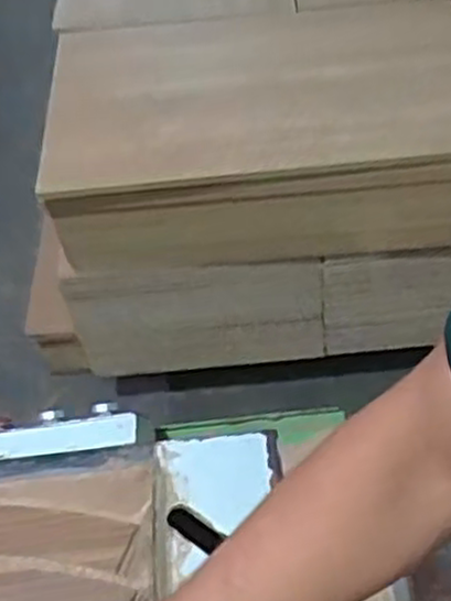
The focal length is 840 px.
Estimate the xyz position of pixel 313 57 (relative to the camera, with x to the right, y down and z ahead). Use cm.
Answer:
(16.3, -44.5, 156.6)

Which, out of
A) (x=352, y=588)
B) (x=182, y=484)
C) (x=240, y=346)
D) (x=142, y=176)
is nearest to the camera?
(x=352, y=588)

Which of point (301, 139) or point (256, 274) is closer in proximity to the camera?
point (301, 139)

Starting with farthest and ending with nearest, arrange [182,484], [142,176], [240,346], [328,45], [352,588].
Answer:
[240,346]
[328,45]
[142,176]
[182,484]
[352,588]

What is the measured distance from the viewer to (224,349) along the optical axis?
176.1 centimetres

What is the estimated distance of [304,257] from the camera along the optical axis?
158.1 centimetres

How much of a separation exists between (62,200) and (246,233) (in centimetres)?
32.2

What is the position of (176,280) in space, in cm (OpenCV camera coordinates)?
(-9.1, -3.8, 162.0)

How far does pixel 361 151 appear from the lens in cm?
140.6

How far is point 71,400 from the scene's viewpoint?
2112 mm

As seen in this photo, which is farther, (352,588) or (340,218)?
(340,218)

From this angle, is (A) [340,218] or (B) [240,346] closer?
(A) [340,218]

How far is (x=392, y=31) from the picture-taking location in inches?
63.57

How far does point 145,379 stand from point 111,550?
1.137 metres

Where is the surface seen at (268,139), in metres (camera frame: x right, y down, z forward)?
(0.075, -0.275, 1.458)

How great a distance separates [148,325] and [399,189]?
58.1 cm

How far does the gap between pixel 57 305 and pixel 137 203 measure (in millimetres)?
443

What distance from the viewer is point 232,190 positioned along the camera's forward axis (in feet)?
4.707

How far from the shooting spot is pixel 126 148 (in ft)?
4.726

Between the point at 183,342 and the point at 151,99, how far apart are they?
494 millimetres

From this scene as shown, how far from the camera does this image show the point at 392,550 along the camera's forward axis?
0.465m

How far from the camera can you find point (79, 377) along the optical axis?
204.3 cm

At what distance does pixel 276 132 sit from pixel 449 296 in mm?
494
